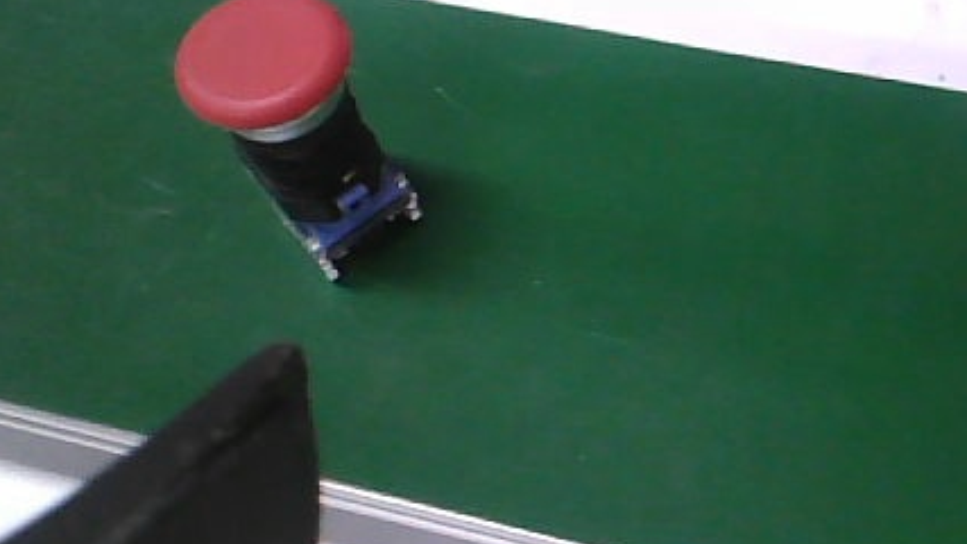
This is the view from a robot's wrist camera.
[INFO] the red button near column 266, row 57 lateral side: left
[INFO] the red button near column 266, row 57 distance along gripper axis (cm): 11.4
